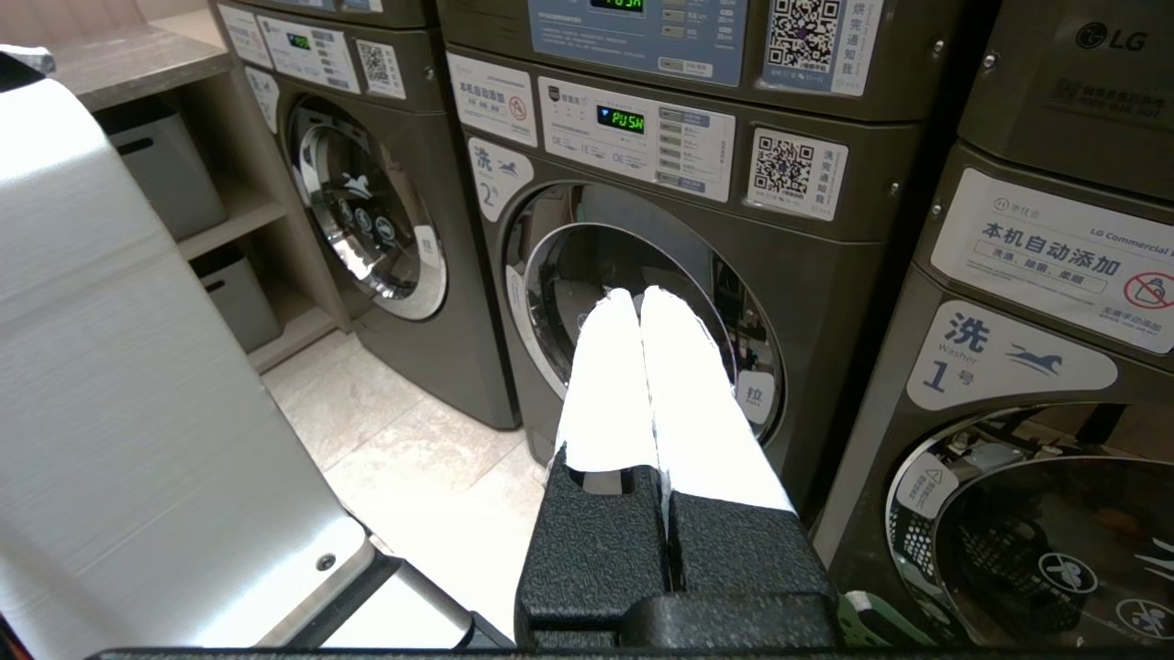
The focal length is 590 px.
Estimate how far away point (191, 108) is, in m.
1.649
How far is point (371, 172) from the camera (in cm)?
124.0
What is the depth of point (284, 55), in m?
1.157
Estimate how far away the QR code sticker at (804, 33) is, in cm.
54.4
